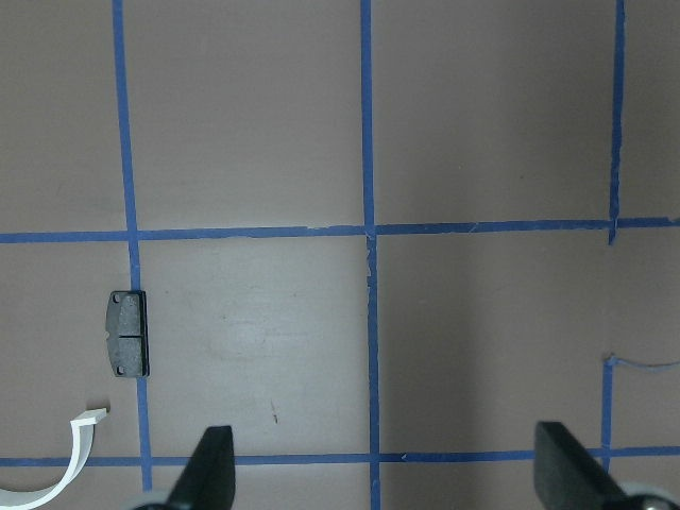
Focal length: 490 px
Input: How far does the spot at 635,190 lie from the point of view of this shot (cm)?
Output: 48.7 centimetres.
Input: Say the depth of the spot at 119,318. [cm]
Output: 49.6 centimetres.
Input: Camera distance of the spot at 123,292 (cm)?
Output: 49.3 centimetres.
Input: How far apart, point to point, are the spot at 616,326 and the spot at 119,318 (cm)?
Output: 50.4 centimetres.
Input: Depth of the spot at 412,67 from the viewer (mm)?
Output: 478 millimetres.
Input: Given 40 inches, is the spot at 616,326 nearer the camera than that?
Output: Yep.
